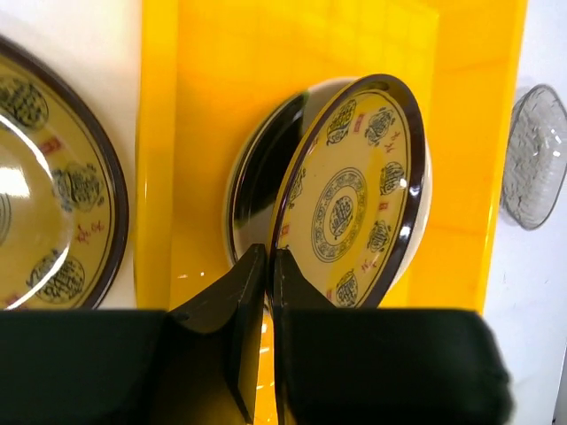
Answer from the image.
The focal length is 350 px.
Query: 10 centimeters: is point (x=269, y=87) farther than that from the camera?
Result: yes
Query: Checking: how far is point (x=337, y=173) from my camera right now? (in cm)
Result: 18.9 centimeters
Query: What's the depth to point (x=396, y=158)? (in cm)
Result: 21.3 centimeters
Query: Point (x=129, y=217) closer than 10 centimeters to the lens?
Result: no
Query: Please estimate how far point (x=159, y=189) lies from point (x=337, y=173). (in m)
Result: 0.098 meters
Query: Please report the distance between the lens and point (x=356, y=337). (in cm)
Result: 3.2 centimeters
